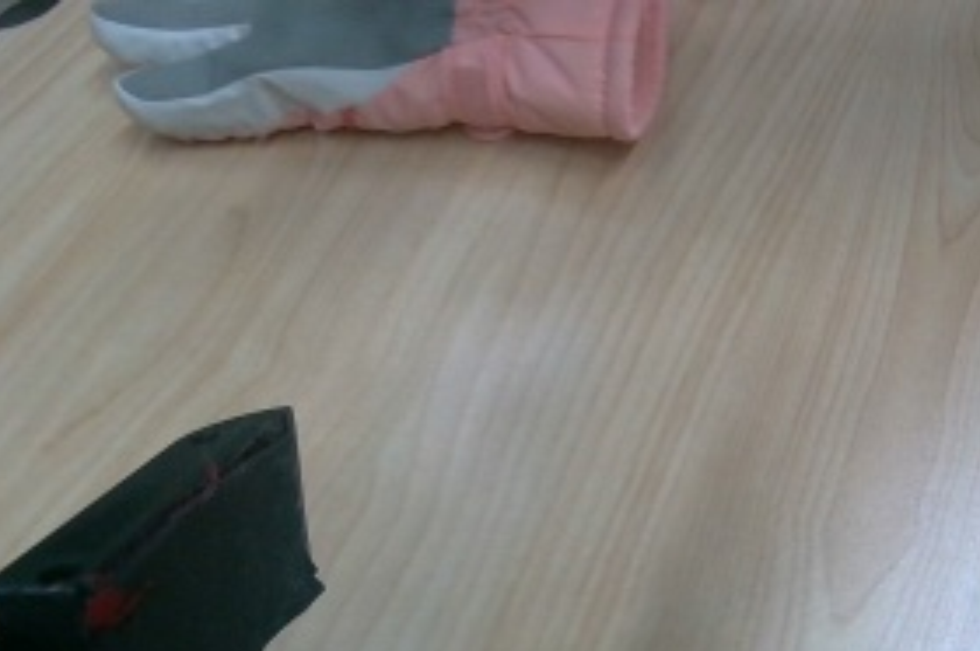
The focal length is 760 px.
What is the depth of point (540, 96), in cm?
23.7
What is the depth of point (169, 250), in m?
0.254
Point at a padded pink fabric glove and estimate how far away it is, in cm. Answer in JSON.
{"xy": [491, 64], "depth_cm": 23.7}
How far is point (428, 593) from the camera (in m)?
0.198
